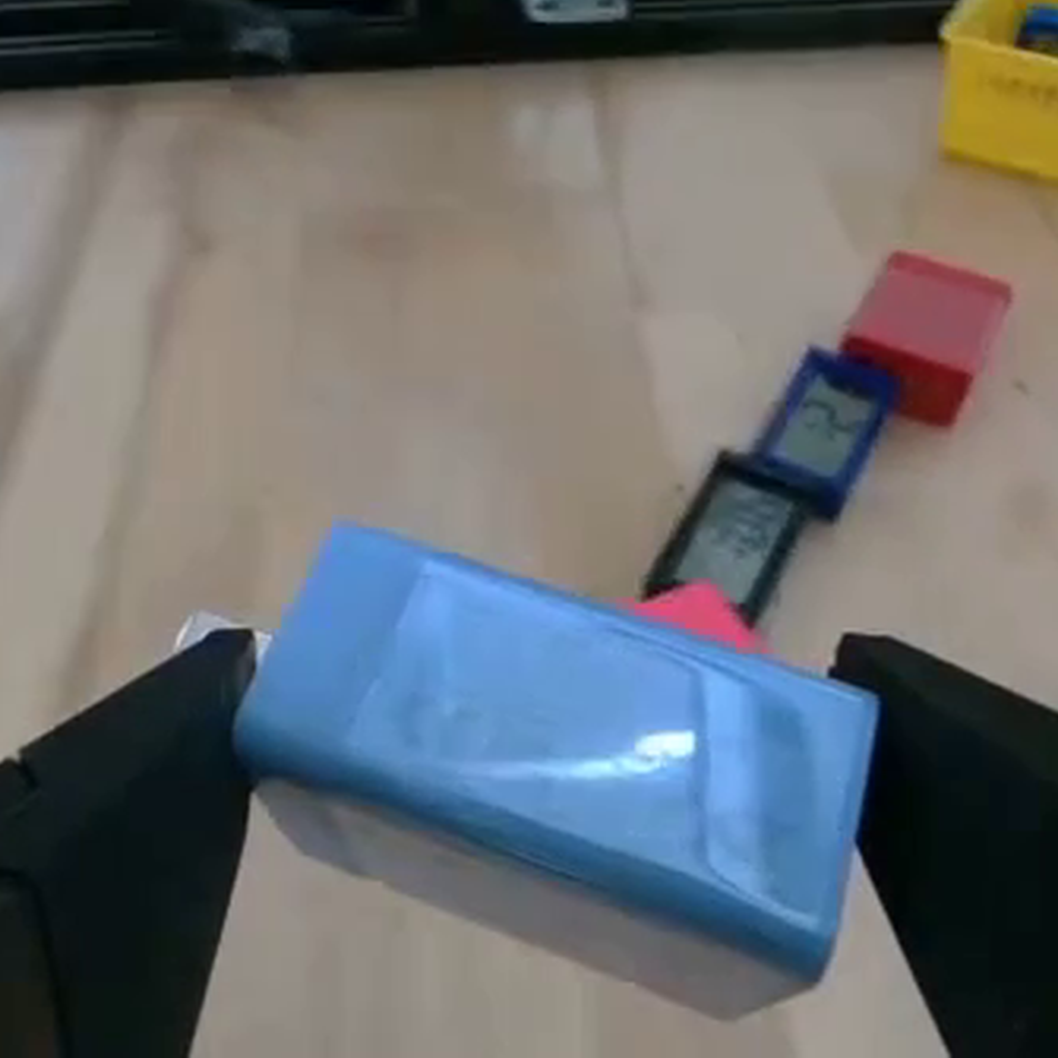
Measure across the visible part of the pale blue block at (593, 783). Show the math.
Actual size ≈ 5.3 cm
Edge pixels: (263, 665), (848, 874)
Size in pixels = √((848 − 263)² + (874 − 665)²) = 621 px
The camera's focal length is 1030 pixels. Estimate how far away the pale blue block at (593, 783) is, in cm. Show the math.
Depth = focal length × actual size ÷ size in pixels = 1030 × 5.3 ÷ 621 = 8.8 cm
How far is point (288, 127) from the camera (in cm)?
50.8
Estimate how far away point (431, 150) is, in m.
0.489
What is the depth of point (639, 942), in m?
0.091
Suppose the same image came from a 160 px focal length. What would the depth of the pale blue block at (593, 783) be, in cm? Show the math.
Depth = focal length × actual size ÷ size in pixels = 160 × 5.3 ÷ 621 = 1.4 cm
